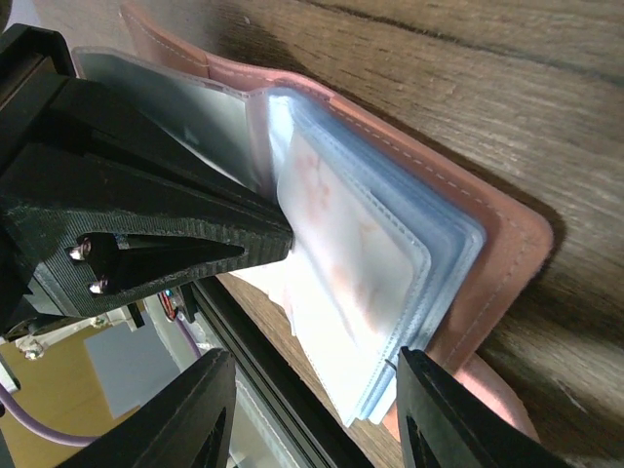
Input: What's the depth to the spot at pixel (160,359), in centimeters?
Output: 339.2 cm
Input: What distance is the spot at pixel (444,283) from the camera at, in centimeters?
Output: 7.7 cm
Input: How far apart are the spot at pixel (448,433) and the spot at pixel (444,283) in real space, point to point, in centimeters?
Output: 2.8 cm
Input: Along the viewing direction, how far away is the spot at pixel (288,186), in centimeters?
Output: 11.3 cm
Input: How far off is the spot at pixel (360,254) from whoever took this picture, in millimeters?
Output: 91 mm
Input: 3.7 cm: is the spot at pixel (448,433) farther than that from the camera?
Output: yes
